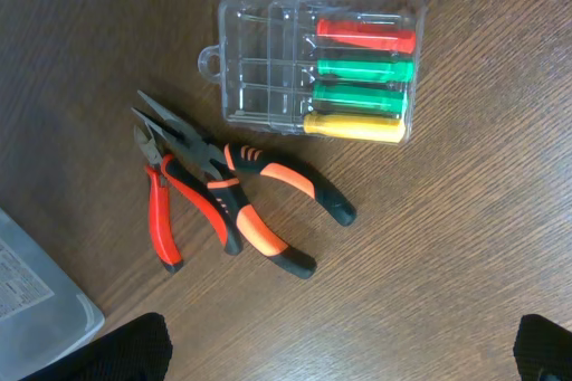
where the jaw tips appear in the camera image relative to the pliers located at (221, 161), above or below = below
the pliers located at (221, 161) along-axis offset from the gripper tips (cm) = 14.8
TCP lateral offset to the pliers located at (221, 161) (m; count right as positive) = -0.077
